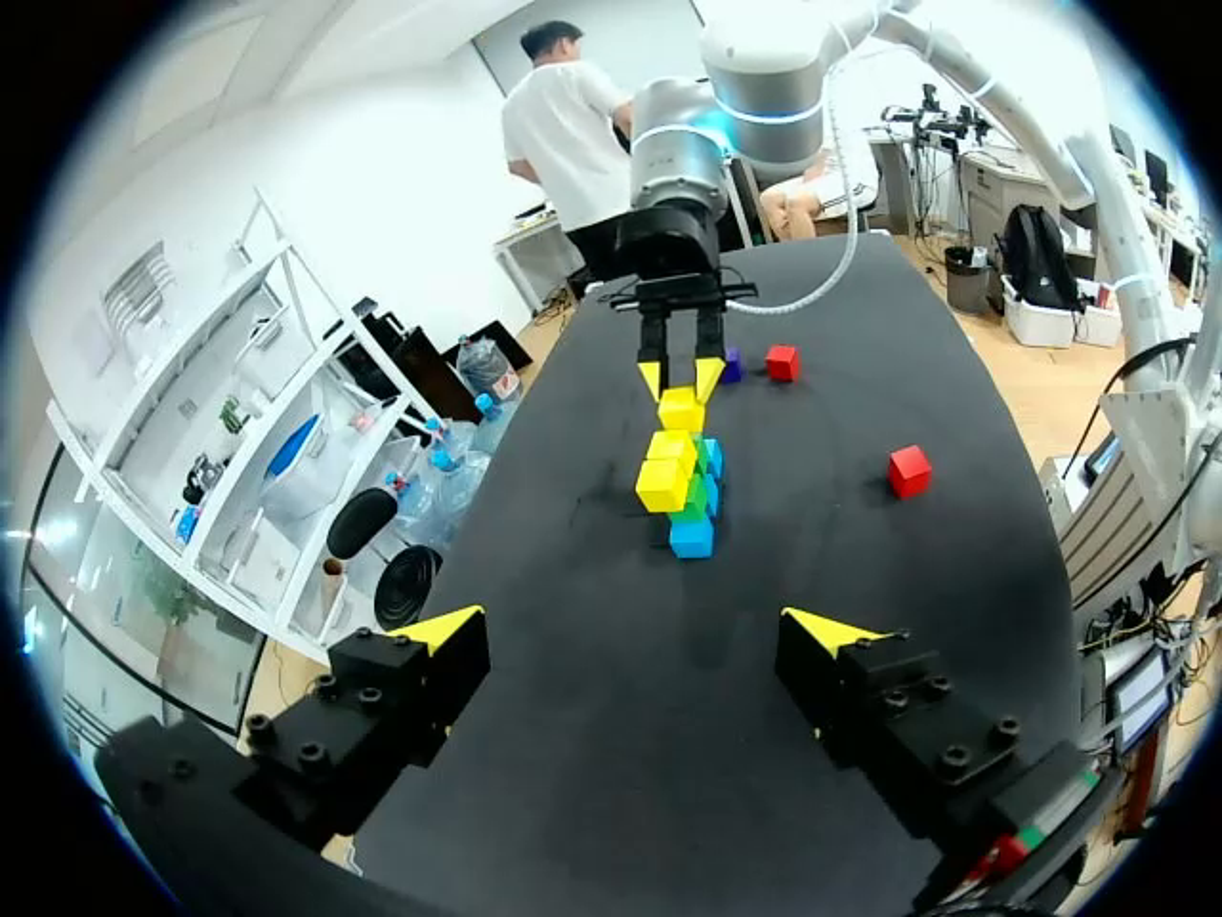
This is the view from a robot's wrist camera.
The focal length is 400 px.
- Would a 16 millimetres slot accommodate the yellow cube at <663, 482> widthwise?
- No
